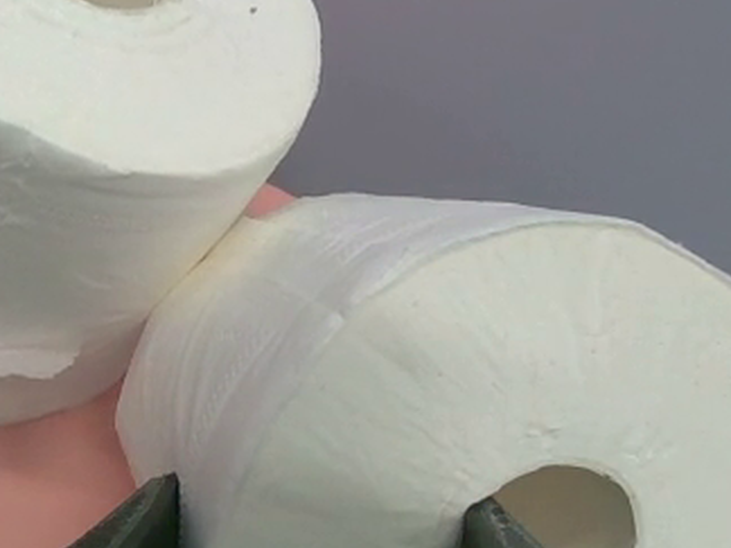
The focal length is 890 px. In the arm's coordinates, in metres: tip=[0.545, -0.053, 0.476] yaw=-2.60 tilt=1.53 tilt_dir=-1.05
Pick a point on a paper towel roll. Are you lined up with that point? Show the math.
Paper towel roll: pixel (373, 366)
Going straight down, the gripper lands at: (327, 505)
Offset right in the image: about -0.013 m, ignoring height (the point only appears right of the landing spot because of the viewpoint)
Offset up in the image: about 0.001 m
Image right, in the arm's axes = (cos(yaw), sin(yaw)) = (cos(-2.60), sin(-2.60)) = (-0.857, -0.516)
Image up, in the arm's axes = (-sin(yaw), cos(yaw)) = (0.516, -0.857)
Move = offset right * image right + offset up * image up = -0.013 * (-0.857, -0.516) + 0.001 * (0.516, -0.857) = (0.012, 0.006) m
Target = tip + move = (0.545, -0.053) + (0.012, 0.006) = (0.557, -0.047) m
Length of the move = sqrt(0.012^2 + 0.006^2) = 0.013 m
Lined up (within 0.02 m)? 0.013 < 0.02, so yes
